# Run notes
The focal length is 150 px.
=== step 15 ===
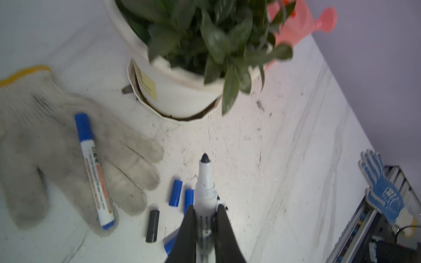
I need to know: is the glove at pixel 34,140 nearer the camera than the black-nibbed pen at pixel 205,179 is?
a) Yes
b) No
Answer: b) No
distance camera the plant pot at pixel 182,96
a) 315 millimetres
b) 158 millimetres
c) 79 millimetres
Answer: b) 158 millimetres
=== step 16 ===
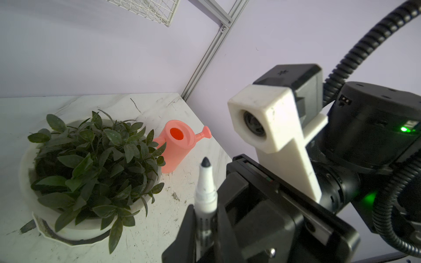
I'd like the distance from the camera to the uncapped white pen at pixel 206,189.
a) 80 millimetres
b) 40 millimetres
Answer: a) 80 millimetres
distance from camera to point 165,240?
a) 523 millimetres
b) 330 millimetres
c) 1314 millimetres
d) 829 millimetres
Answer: b) 330 millimetres
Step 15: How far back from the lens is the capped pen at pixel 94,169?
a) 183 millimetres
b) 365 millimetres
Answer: a) 183 millimetres
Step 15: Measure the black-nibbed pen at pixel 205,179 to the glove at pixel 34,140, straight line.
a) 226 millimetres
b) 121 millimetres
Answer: a) 226 millimetres
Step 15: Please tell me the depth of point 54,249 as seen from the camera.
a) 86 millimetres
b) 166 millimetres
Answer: b) 166 millimetres
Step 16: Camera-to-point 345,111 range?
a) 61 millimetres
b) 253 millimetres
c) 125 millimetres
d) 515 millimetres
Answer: c) 125 millimetres
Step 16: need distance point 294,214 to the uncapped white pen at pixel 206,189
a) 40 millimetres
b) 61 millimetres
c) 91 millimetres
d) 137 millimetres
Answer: b) 61 millimetres
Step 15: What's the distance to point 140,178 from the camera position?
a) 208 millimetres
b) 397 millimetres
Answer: a) 208 millimetres
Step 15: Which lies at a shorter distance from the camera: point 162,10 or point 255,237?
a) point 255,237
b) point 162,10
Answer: b) point 162,10
